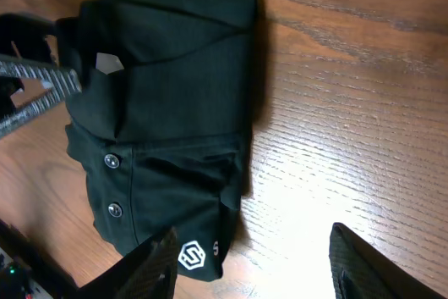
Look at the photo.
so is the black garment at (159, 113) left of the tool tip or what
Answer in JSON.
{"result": true}
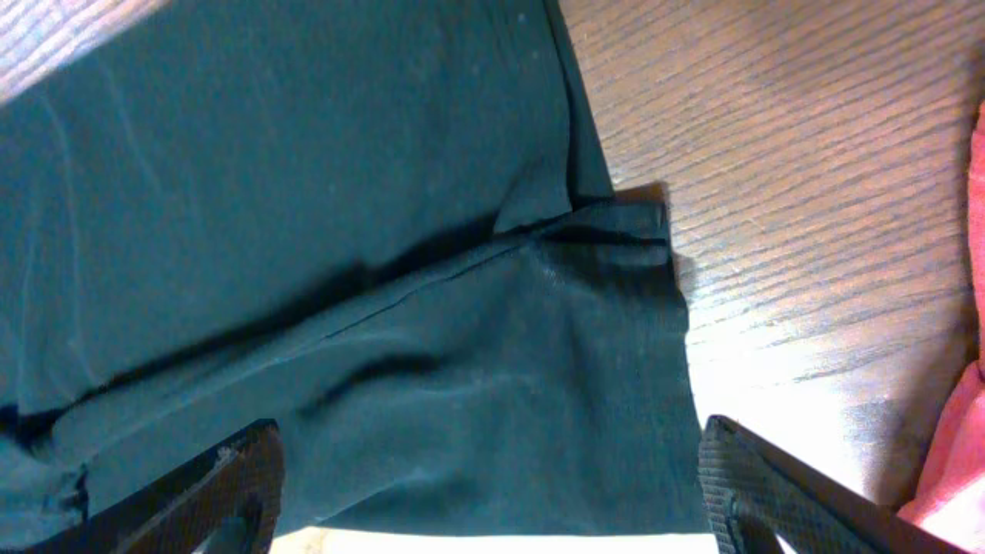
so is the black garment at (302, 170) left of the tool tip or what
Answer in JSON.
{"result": true}
